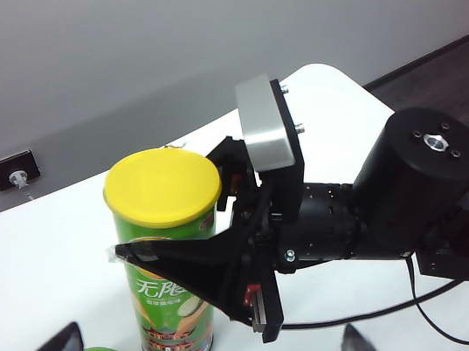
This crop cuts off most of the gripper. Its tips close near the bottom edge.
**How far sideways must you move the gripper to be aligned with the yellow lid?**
left: 4.4 centimeters

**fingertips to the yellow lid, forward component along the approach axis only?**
14.1 centimeters

